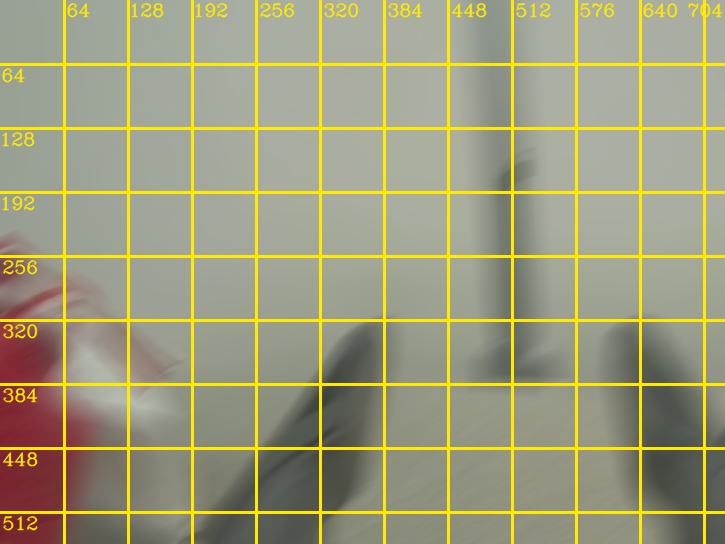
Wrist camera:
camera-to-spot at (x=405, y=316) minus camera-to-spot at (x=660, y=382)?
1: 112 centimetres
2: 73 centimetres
2: 73 centimetres
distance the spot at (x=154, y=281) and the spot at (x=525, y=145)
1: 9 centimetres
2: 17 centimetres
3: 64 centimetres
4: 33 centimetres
3: 64 centimetres
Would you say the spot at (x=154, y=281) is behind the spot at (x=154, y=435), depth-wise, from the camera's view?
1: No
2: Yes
2: Yes
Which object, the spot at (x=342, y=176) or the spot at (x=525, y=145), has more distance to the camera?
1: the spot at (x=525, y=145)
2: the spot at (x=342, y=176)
2: the spot at (x=342, y=176)
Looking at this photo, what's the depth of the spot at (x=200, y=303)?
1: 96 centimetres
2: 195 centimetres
1: 96 centimetres
